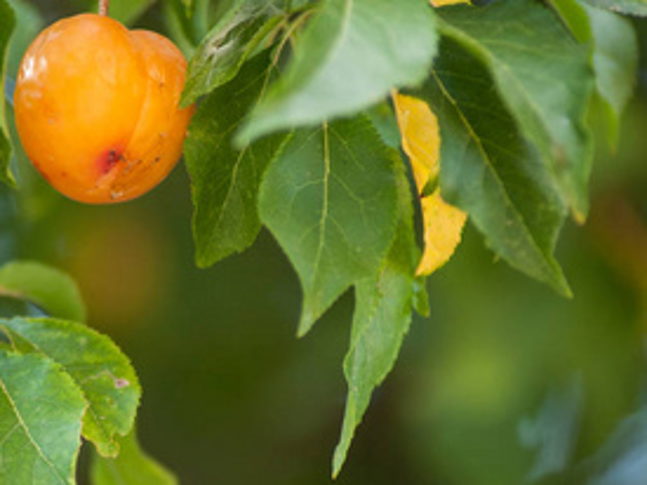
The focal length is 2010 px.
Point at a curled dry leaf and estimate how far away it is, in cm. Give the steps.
Pixel: (424, 175)
Opposite edges: (410, 97), (443, 264)
Apparent size = sqrt((443 - 410)^2 + (264 - 97)^2) = 170 px
Actual size: about 2.9 cm
Depth = focal length * actual size / apparent size = 2010 * 2.9 / 170 = 34.3 cm
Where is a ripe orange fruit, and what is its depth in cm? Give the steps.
Pixel: (102, 109)
Opposite edges: (78, 15), (125, 198)
Apparent size = sqrt((125 - 78)^2 + (198 - 15)^2) = 189 px
Actual size: about 3.3 cm
Depth = focal length * actual size / apparent size = 2010 * 3.3 / 189 = 35.1 cm
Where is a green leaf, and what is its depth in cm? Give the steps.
Pixel: (379, 326)
Opposite edges: (335, 476), (408, 184)
Apparent size = sqrt((408 - 335)^2 + (476 - 184)^2) = 301 px
Actual size: about 5.1 cm
Depth = focal length * actual size / apparent size = 2010 * 5.1 / 301 = 34.1 cm
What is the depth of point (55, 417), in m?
0.340
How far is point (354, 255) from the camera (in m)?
0.328
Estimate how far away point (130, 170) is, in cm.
35.9
